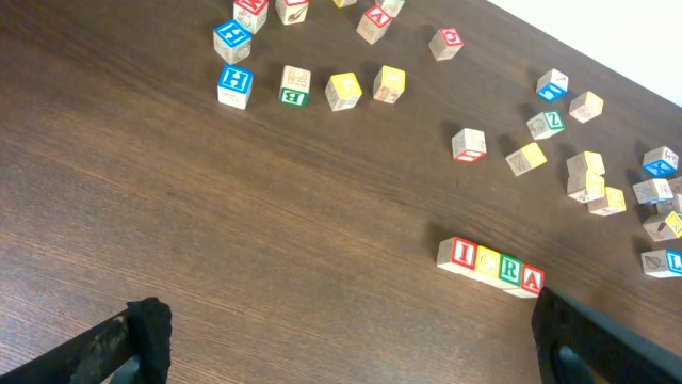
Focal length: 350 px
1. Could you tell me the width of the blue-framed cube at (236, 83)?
The width of the blue-framed cube at (236, 83) is 3 cm.
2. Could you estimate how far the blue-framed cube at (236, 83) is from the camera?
The distance between the lens and the blue-framed cube at (236, 83) is 36 cm.
